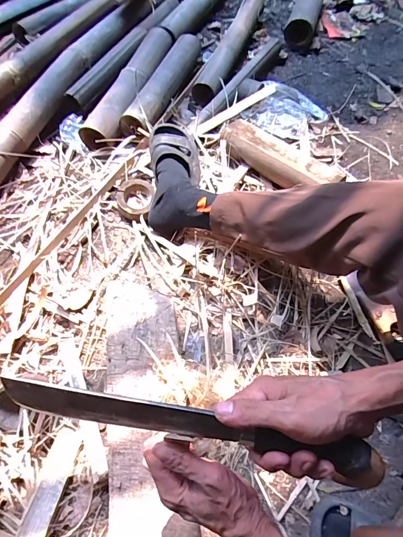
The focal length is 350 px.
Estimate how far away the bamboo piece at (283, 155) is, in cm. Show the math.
Edge pixels: (227, 124), (337, 182)
Actual span ≈ 27.8 cm
Span in pixels = sqrt((337 - 227)^2 + (182 - 124)^2) = 124 px
Depth = focal length * actual span / span in pixels = 350 * 27.8 / 124 = 78.5 cm
